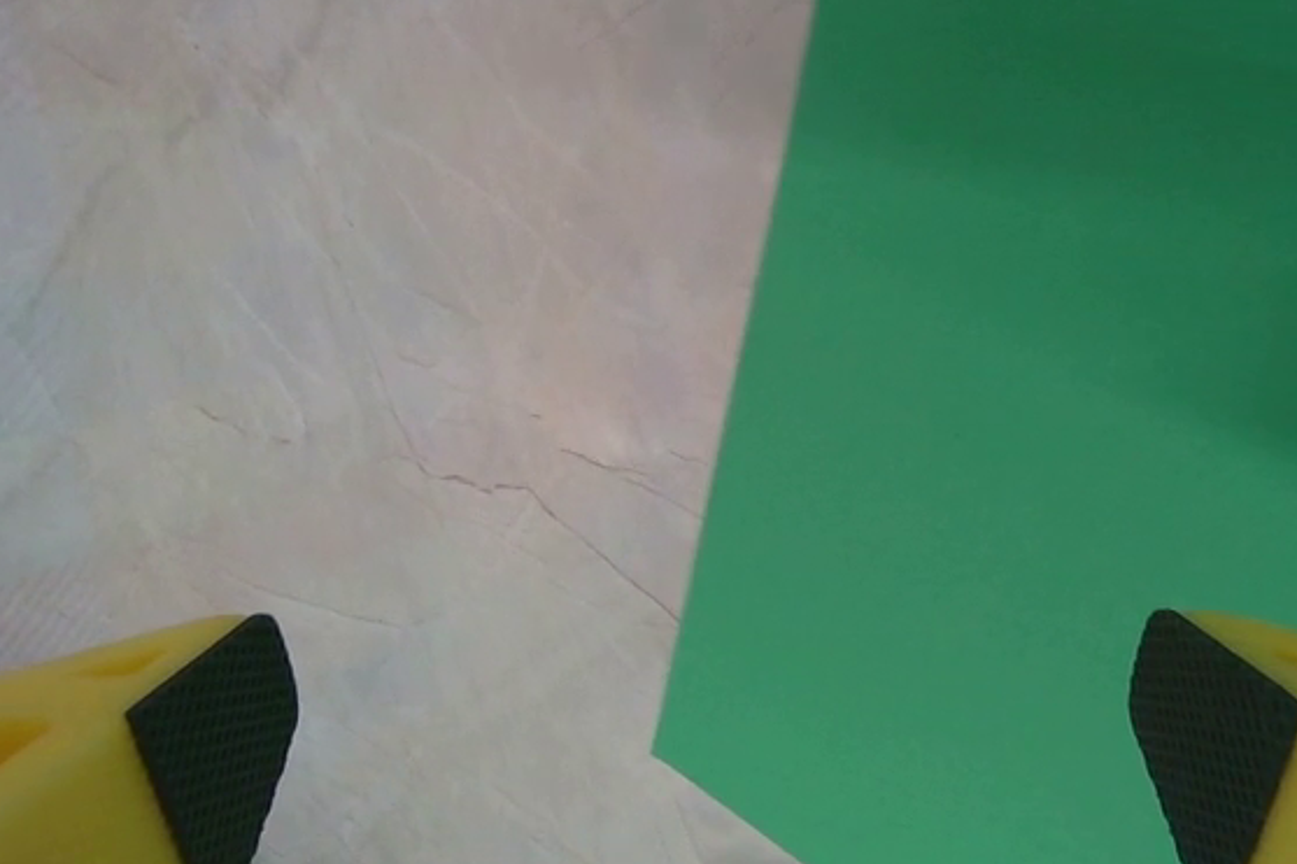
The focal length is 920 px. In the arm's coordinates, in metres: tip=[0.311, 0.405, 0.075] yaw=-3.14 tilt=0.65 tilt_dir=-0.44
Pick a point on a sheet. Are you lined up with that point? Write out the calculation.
Sheet: pixel (1128, 266)
Where the gripper would land if lowered vertically: (933, 474)
Offset right in the picture ~ 0.026 m
Offset up in the picture ~ 0.034 m
Picture right, in the arm's axes = (cos(yaw), sin(yaw)) = (cos(-3.14), sin(-3.14)) = (-1.000, -0.002)
Picture up, in the arm's axes = (-sin(yaw), cos(yaw)) = (0.002, -1.000)
Move = offset right * picture right + offset up * picture up = 0.026 * (-1.000, -0.002) + 0.034 * (0.002, -1.000) = (-0.026, -0.034) m
New position = tip + move = (0.311, 0.405) + (-0.026, -0.034) = (0.285, 0.371) m
Length of the move = sqrt((-0.026)**2 + (-0.034)**2) = 0.043 m
Lined up (within 0.02 m)? 0.043 >= 0.02, so no
